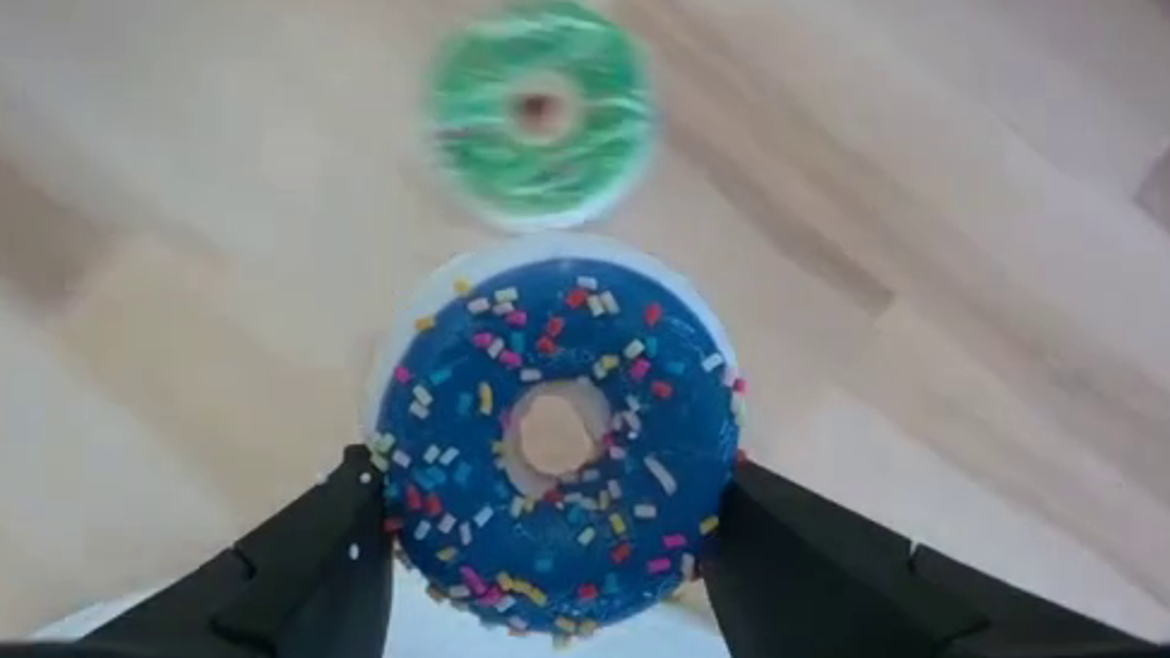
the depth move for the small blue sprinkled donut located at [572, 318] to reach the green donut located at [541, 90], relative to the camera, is farther
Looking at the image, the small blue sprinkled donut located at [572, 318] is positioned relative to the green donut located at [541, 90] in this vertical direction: down.
